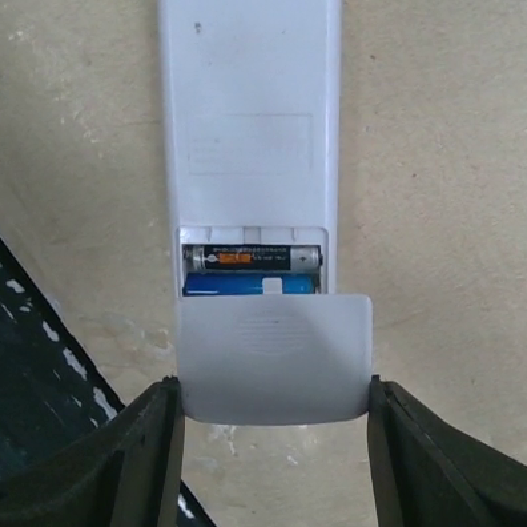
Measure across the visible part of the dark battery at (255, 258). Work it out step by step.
Actual size ≈ 4.5 cm
Endpoints: (185, 258), (321, 258)
Size in pixels = 321 − 185 = 136 px
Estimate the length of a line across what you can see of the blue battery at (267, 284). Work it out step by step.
Actual size ≈ 4.3 cm
Endpoints: (184, 284), (313, 284)
Size in pixels = 313 − 184 = 129 px
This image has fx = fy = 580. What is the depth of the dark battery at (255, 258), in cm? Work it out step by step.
Distance = focal length × actual size ÷ size in pixels = 580 × 4.5 ÷ 136 = 19.2 cm
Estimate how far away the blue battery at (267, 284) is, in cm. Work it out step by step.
Distance = focal length × actual size ÷ size in pixels = 580 × 4.3 ÷ 129 = 19.3 cm
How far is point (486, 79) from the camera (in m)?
0.185
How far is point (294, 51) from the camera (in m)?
0.168
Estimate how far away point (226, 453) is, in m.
0.224
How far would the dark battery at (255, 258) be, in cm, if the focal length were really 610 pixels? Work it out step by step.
Distance = focal length × actual size ÷ size in pixels = 610 × 4.5 ÷ 136 = 20.2 cm
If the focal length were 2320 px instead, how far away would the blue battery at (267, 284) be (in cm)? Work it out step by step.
Distance = focal length × actual size ÷ size in pixels = 2320 × 4.3 ÷ 129 = 77.3 cm
